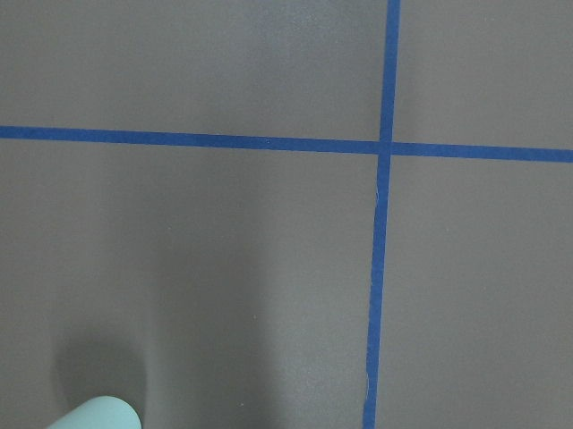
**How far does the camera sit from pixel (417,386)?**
33.6 centimetres

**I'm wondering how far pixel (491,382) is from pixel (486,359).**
1.9 centimetres

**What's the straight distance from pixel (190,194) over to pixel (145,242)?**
5.4 centimetres

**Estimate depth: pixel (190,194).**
33.3 centimetres

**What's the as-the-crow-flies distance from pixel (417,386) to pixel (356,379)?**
5.0 centimetres

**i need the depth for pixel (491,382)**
33.4 centimetres

